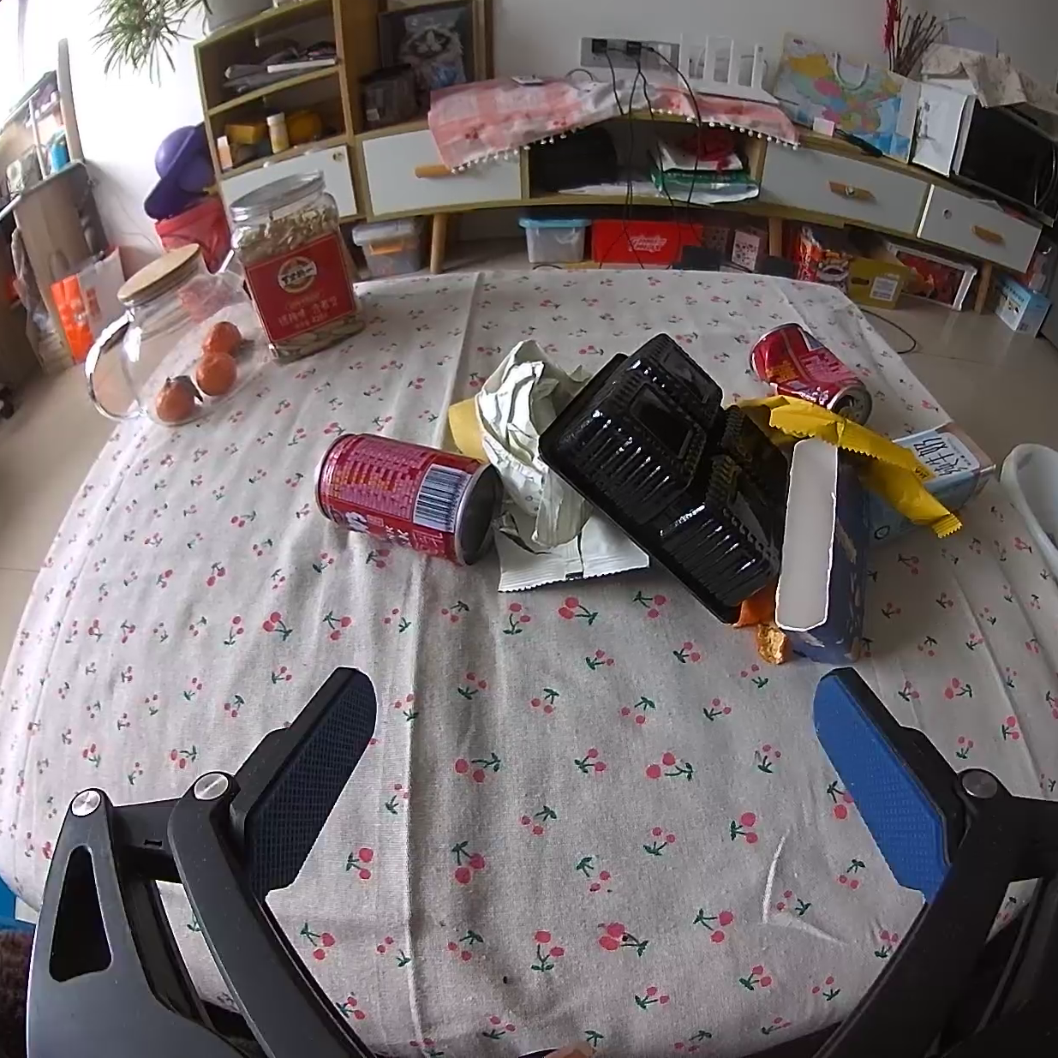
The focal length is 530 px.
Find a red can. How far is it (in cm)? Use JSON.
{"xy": [426, 499], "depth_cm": 22.5}
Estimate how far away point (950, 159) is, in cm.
90.2
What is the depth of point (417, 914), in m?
0.15
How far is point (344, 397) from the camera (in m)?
0.34
